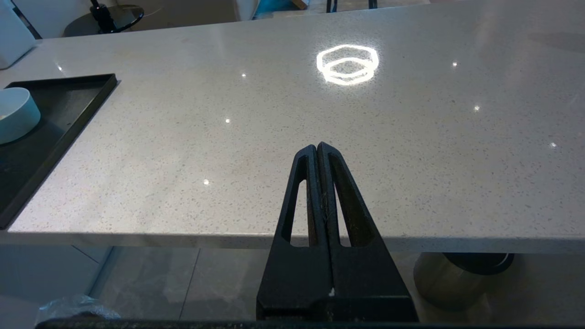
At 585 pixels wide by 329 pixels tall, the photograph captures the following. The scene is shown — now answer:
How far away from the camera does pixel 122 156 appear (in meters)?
0.448

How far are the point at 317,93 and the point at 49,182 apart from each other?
43.7 centimetres

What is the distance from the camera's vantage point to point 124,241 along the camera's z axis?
365mm

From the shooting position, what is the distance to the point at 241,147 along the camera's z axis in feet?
1.416

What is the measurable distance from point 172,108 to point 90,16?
159.4 centimetres

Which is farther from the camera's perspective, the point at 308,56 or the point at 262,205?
the point at 308,56

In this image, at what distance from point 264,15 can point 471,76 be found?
8.370 ft

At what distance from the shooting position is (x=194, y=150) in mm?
439

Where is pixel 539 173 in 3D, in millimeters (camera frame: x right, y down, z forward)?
(295, 6, 347)

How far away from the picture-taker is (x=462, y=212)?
1.069 feet

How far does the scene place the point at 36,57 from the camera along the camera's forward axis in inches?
28.64

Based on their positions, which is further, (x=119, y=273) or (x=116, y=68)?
(x=119, y=273)

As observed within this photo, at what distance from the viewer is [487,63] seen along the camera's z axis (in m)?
0.498

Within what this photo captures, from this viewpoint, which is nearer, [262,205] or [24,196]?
[262,205]

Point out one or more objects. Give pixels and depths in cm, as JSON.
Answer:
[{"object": "dark cylinder", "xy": [456, 274], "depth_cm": 82.1}]

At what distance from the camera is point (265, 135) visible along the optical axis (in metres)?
0.442

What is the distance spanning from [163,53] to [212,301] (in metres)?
0.867

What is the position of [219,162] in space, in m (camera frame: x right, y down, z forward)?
(-0.107, -0.007, 0.416)
